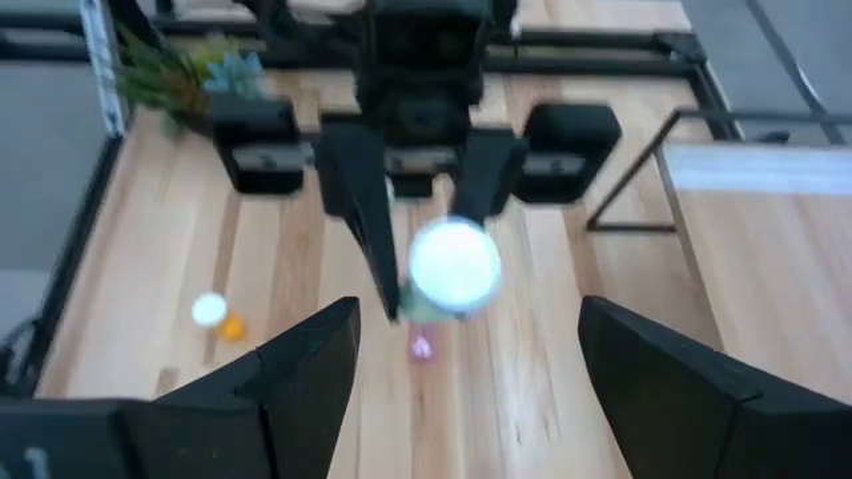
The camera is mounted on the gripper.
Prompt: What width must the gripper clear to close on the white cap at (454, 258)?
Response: 2.5 cm.

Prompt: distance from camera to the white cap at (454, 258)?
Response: 11.9 cm.

